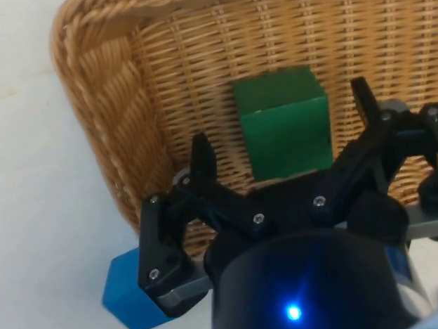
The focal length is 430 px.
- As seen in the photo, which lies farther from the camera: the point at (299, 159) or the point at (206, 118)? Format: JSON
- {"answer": "point at (206, 118)"}
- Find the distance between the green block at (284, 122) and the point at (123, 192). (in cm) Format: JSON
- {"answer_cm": 11}
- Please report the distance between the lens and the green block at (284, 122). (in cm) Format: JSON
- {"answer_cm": 24}
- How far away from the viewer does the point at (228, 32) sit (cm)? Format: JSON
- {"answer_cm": 27}
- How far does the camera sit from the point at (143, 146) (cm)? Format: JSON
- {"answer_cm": 29}
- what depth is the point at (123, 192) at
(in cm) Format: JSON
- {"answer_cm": 27}
